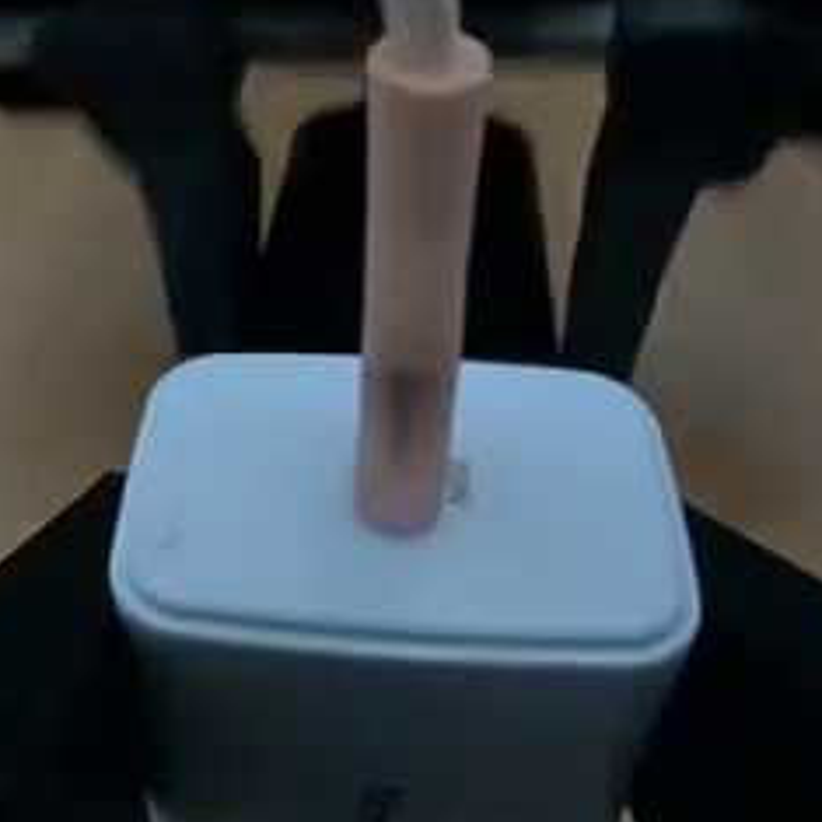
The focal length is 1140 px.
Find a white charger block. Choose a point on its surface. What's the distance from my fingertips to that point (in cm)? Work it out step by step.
Where the fingertips would meet: pixel (356, 521), depth ≈ 11.0 cm
White charger block: pixel (407, 683), depth ≈ 7.7 cm
Ahead = object depth - fingertip depth = 7.7 - 11.0 = -3.3 cm
Right of the fingertips ≈ 0.1 cm
Down from the fingertips ≈ 0.6 cm
Straight-line distance = √(ahead² + right² + down²) = √((-3.3)² + 0.1² + 0.6²) = 3.4 cm
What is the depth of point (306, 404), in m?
0.091
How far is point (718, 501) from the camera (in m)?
0.223
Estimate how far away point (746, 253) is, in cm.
28.3
